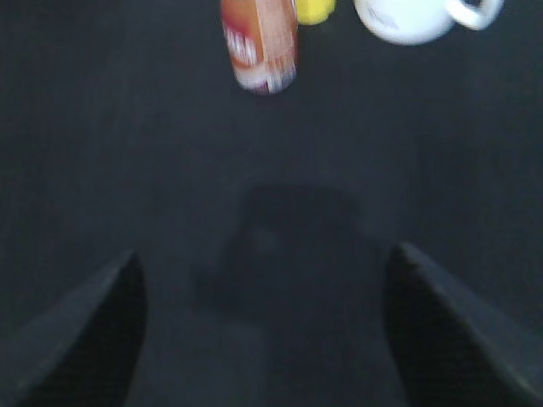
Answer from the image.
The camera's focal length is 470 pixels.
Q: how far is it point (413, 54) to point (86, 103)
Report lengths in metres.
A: 0.276 m
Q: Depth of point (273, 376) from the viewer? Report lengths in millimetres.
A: 317 mm
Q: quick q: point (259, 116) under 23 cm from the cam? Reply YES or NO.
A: NO
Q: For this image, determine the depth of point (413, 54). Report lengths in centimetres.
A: 38.9 cm
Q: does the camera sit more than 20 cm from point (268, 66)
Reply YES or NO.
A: YES
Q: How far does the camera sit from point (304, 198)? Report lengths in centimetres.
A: 35.4 cm
